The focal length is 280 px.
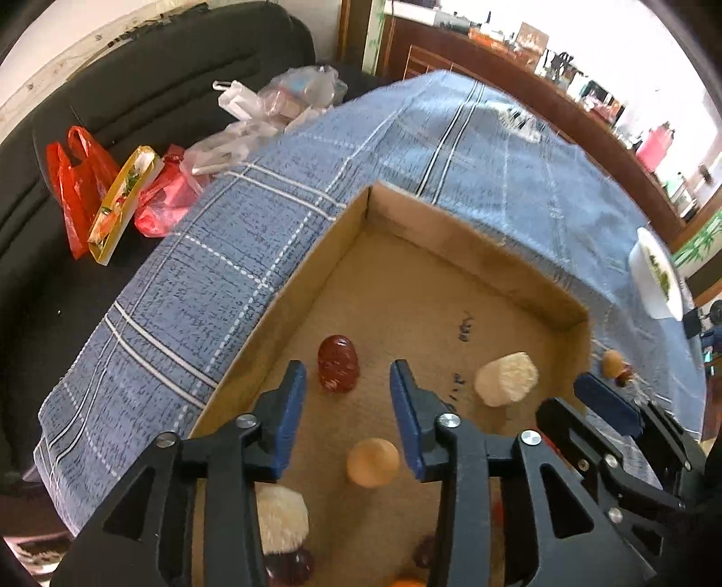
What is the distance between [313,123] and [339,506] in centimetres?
32.8

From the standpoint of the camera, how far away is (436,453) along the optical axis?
6.8cm

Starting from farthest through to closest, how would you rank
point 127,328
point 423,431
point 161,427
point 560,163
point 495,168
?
point 560,163, point 495,168, point 127,328, point 161,427, point 423,431

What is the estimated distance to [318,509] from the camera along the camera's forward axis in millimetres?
119

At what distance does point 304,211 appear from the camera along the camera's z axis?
0.20 m

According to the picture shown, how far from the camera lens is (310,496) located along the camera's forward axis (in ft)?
0.40

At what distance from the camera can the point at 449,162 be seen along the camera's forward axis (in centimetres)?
25.9

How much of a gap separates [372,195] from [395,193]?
0.057ft

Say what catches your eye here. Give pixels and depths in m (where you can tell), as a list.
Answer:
- red date (337, 364): 0.143 m
- cardboard box (474, 253): 0.183 m
- dark date (289, 567)
- tan ball (372, 462): 0.116 m

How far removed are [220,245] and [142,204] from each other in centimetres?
50.5

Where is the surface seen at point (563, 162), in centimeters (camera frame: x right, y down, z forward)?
(37.2, -22.9, 32.8)

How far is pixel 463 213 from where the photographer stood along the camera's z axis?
224mm

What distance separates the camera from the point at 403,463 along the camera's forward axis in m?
0.14

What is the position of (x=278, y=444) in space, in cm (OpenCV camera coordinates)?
(-2.0, 4.3, 7.1)

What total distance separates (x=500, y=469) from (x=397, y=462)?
0.07 m

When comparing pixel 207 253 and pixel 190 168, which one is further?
pixel 190 168

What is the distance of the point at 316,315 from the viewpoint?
0.551ft

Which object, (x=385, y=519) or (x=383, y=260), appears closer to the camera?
(x=385, y=519)
